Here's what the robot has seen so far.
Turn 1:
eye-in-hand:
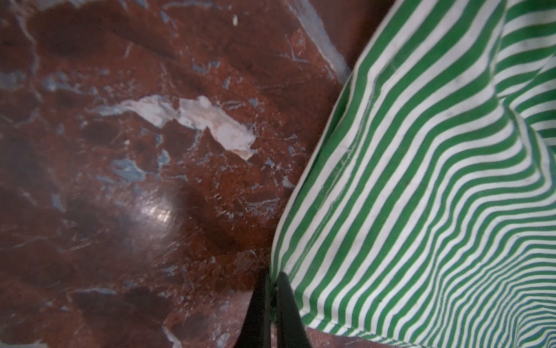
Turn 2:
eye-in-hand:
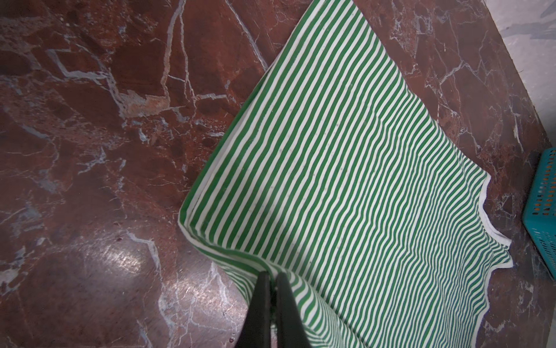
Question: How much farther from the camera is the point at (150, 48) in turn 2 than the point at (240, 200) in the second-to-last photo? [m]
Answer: 0.068 m

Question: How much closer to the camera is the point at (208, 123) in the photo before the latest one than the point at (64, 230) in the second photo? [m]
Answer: 0.058 m

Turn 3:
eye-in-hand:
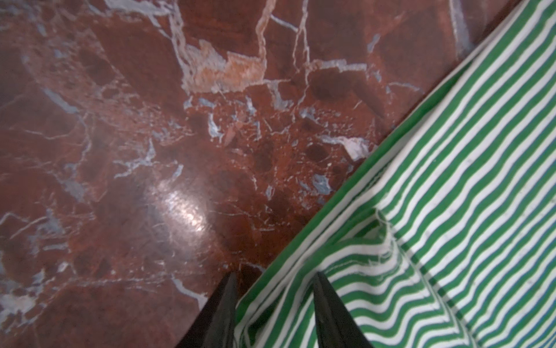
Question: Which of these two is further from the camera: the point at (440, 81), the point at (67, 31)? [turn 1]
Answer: the point at (440, 81)

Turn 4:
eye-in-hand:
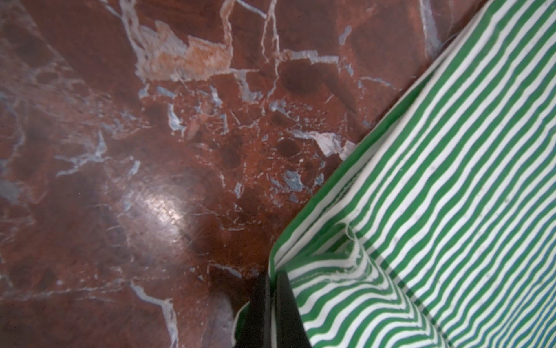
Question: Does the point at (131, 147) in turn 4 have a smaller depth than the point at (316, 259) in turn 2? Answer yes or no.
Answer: yes

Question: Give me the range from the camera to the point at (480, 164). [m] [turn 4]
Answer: ~0.109 m

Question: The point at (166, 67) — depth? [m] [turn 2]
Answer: ~0.158 m

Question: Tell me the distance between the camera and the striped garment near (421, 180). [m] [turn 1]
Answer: ~0.101 m

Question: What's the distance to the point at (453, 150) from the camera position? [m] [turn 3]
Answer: ~0.098 m

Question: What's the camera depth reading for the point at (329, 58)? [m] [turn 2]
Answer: ~0.212 m

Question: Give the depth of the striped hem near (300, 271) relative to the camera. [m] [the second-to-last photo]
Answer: ~0.095 m

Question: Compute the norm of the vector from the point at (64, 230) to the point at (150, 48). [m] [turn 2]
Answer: ~0.139 m

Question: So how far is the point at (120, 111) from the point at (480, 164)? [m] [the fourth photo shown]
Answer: ~0.179 m

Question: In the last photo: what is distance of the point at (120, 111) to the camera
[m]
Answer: ~0.075 m

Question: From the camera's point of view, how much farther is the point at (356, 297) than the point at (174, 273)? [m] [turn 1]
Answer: ~0.024 m

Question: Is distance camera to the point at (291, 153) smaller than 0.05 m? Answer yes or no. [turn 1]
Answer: no

